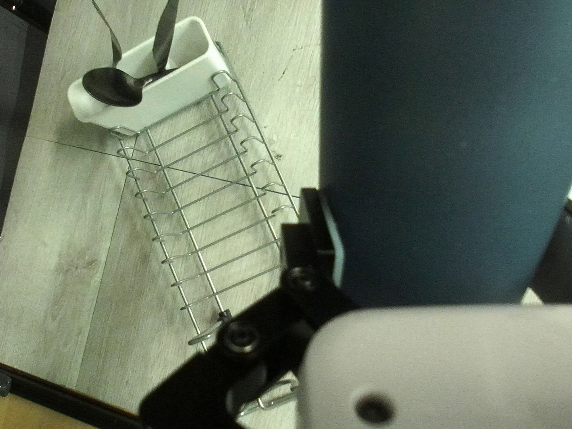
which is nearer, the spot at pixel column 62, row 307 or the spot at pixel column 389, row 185 spot at pixel column 389, row 185
